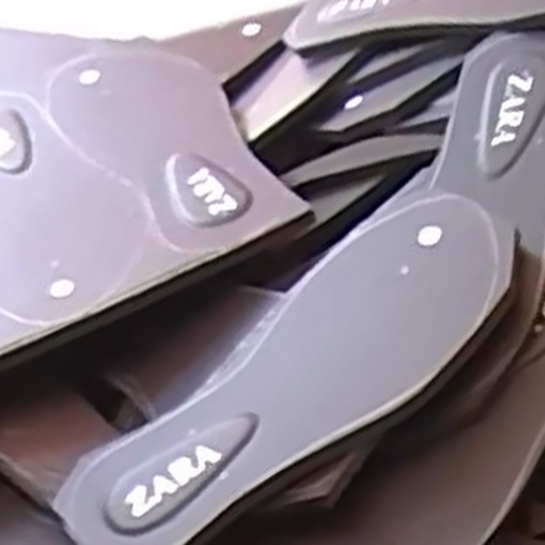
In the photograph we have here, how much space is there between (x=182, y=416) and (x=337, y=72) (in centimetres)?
25.8

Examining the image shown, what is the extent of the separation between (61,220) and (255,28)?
24.7cm

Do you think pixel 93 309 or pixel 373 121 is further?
pixel 373 121

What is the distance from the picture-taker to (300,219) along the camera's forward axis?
59.8cm

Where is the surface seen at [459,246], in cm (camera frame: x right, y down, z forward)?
(9.2, -1.3, 53.4)

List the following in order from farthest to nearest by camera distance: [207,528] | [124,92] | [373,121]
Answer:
[124,92], [373,121], [207,528]

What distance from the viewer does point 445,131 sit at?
1.989 ft

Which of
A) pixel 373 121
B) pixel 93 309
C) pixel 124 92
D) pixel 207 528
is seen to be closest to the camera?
pixel 207 528

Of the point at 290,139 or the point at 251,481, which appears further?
the point at 290,139

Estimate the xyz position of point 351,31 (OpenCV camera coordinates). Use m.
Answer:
(0.051, -0.153, 0.703)

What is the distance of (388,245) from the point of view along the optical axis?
0.556 m

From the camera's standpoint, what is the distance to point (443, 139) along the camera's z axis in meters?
0.607

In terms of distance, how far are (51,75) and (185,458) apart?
0.358 metres

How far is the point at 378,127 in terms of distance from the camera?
2.129ft

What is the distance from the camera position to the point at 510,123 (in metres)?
0.574

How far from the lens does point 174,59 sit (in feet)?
2.440

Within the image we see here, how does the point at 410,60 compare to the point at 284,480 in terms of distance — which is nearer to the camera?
the point at 284,480

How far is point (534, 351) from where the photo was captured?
51.9 centimetres

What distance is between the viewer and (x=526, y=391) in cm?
51.6

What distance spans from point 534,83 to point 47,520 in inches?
13.17

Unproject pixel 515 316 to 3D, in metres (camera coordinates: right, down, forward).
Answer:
(0.113, 0.021, 0.507)

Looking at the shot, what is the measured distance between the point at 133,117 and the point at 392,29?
0.177m

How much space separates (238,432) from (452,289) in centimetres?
12.4
